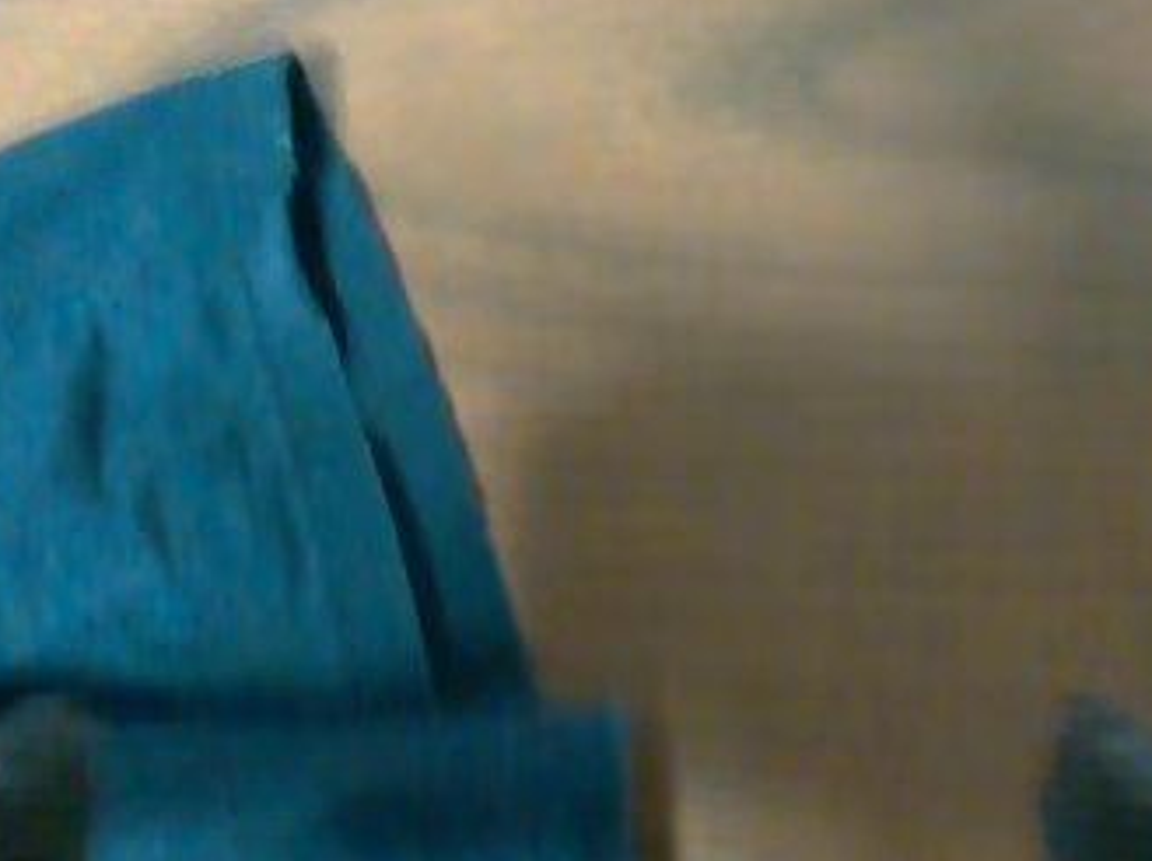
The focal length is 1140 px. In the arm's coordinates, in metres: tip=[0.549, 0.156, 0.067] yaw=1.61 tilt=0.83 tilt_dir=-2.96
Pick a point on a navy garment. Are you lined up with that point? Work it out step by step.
Navy garment: at (19, 446)
Spot straight below the gripper: (640, 812)
Offset right in the picture: about -0.104 m
Offset up in the picture: about 0.057 m
Picture right, in the arm's axes = (cos(yaw), sin(yaw)) = (cos(1.61), sin(1.61)) = (-0.039, 0.999)
Picture up, in the arm's axes = (-sin(yaw), cos(yaw)) = (-0.999, -0.039)
Move = offset right * picture right + offset up * picture up = -0.104 * (-0.039, 0.999) + 0.057 * (-0.999, -0.039) = (-0.053, -0.106) m
Goal = tip + move = (0.549, 0.156) + (-0.053, -0.106) = (0.496, 0.050) m
Length of the move = sqrt((-0.053)^2 + (-0.106)^2) = 0.119 m
Lined up (within 0.02 m)? 0.119 >= 0.02, so no
